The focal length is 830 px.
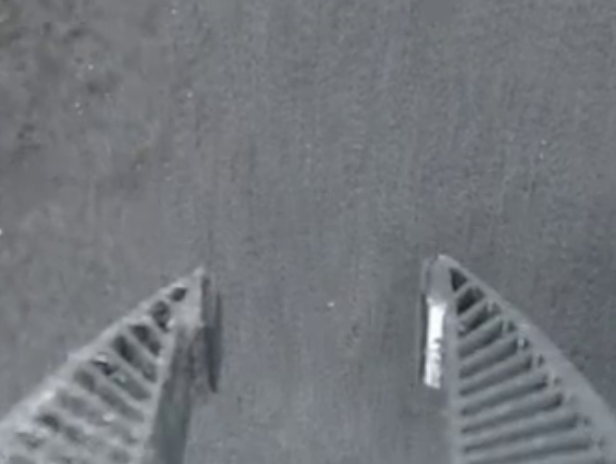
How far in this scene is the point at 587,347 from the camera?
180 millimetres

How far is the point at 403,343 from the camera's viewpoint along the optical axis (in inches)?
7.19

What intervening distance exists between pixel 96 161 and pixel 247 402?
0.066m

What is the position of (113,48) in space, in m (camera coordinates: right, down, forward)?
(-0.048, -0.045, 0.201)

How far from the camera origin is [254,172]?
7.57 inches

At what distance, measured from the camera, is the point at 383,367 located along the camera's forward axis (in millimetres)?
182

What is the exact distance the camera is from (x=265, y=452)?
0.590ft

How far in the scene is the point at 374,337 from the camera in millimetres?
183

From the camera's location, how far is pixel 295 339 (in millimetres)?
184

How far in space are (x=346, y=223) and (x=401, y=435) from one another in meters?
0.047

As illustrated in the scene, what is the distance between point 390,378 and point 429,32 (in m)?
0.081

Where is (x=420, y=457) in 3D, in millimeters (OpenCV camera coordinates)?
(23, 47, 178)

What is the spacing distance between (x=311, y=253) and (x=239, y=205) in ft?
0.066

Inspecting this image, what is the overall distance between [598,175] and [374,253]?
53 millimetres

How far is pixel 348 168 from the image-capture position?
0.191 metres

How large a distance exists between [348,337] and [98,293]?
2.25 inches

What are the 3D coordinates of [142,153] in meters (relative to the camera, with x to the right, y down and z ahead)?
(-0.039, -0.018, 0.195)

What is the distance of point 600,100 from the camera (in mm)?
191
